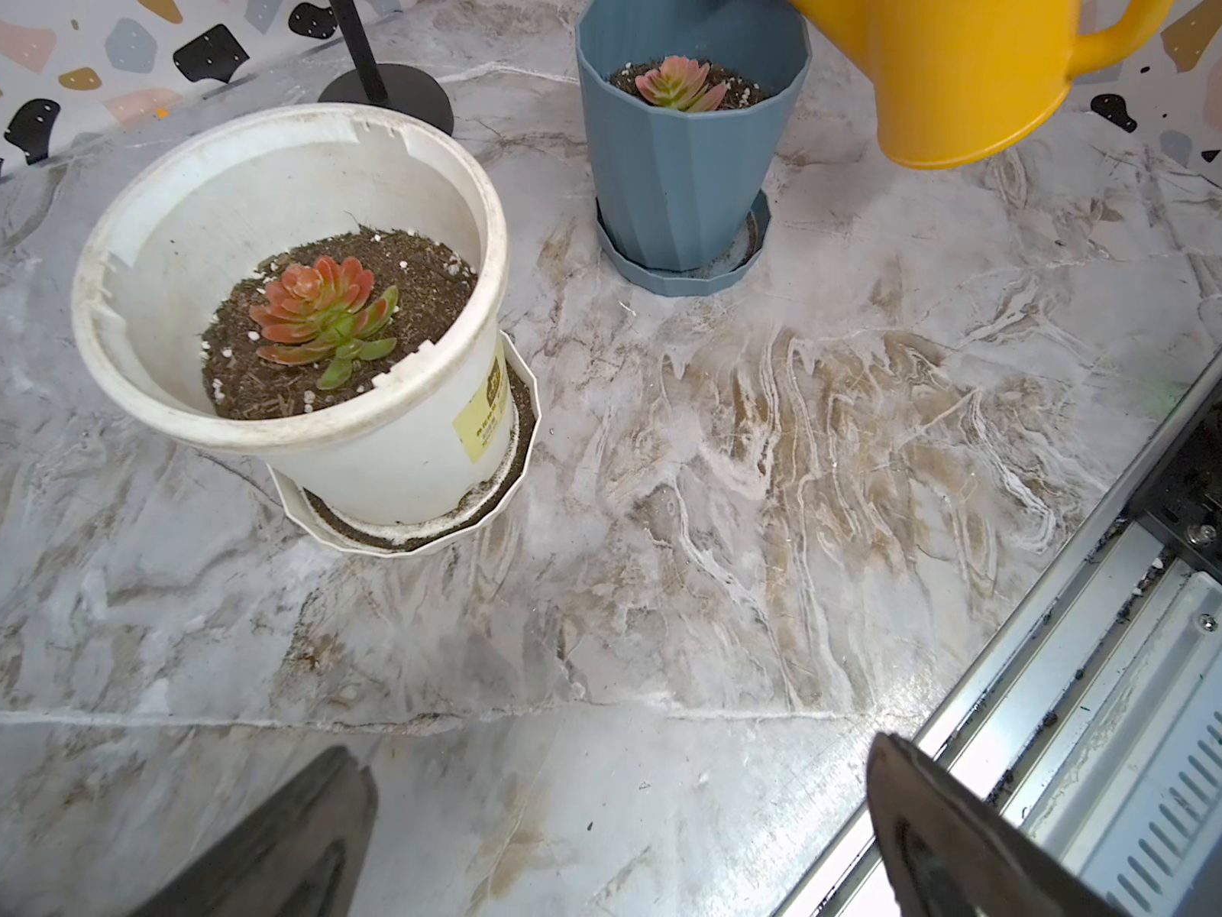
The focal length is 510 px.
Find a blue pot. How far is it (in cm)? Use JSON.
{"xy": [681, 166], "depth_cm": 29.3}
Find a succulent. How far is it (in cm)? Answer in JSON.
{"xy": [315, 316], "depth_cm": 23.1}
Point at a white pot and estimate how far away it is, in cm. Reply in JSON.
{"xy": [279, 179], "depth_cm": 24.7}
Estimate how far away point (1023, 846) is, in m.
0.067
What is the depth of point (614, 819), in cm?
26.0
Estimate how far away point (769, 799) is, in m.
0.266
